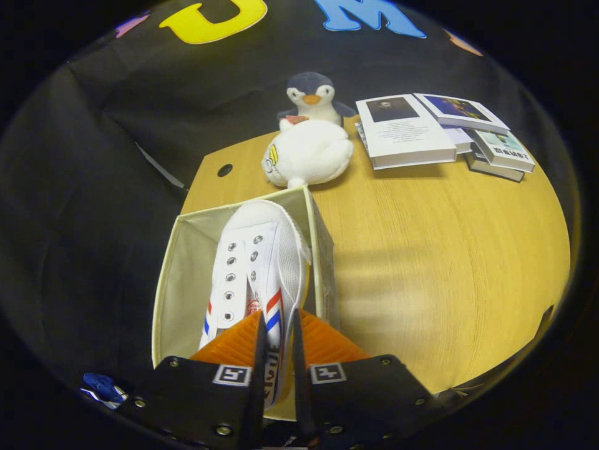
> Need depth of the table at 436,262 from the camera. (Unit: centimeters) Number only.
27.1
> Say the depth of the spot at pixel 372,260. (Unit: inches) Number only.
12.4
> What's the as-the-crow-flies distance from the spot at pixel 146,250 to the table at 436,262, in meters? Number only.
1.020
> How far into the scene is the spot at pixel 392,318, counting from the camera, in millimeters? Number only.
259
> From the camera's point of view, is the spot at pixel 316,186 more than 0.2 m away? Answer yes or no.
yes
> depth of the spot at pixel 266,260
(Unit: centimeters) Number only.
15.4
